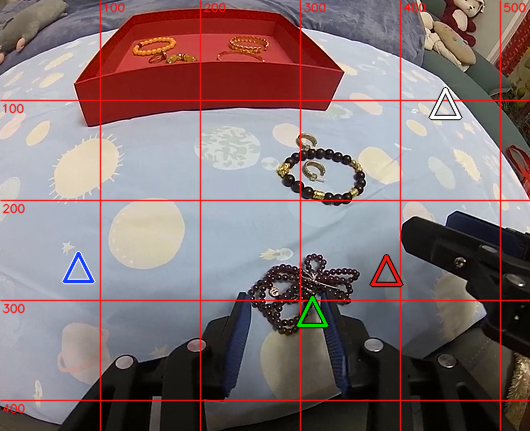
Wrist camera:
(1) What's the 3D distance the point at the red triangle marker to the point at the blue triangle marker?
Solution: 8 inches
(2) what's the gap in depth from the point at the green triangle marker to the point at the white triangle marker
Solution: 11 inches
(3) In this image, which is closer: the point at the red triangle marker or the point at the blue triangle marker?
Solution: The point at the blue triangle marker
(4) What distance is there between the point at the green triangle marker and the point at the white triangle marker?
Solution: 22 inches
